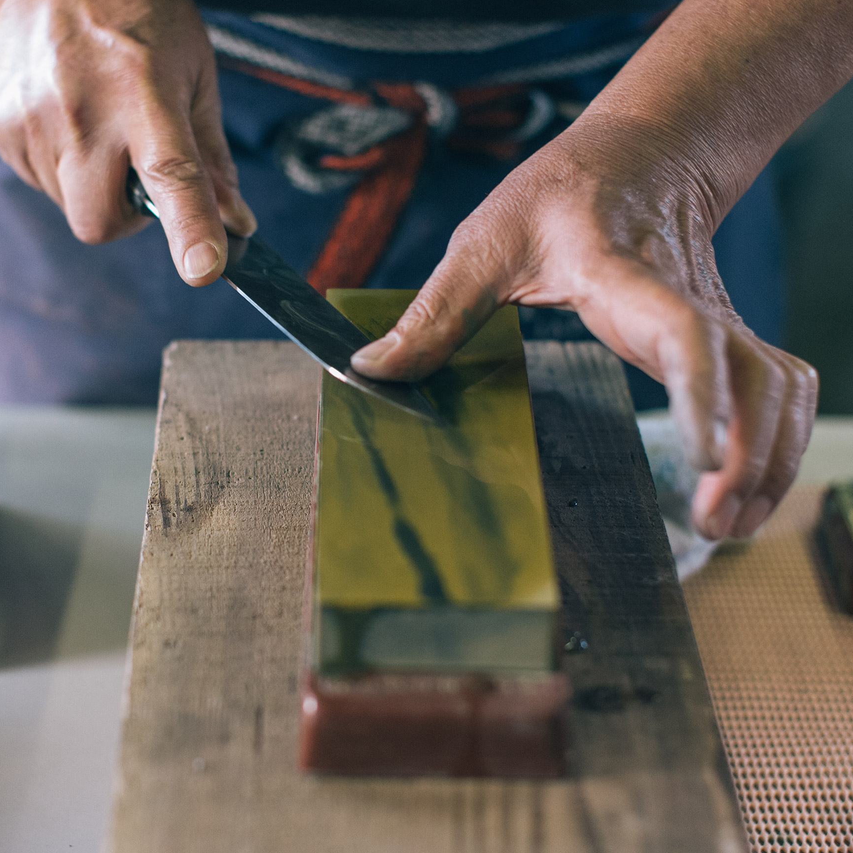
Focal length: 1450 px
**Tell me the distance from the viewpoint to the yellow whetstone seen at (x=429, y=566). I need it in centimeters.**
Approximately 40.5 centimeters.

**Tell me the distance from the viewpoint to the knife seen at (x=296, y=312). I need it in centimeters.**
Approximately 51.3 centimeters.

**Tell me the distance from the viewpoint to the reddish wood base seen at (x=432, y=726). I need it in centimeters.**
Approximately 40.7 centimeters.

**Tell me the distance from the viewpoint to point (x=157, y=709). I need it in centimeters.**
Approximately 43.2 centimeters.

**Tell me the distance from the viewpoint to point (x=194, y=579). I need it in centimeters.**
Approximately 46.7 centimeters.

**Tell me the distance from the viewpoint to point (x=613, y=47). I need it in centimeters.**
Approximately 68.7 centimeters.

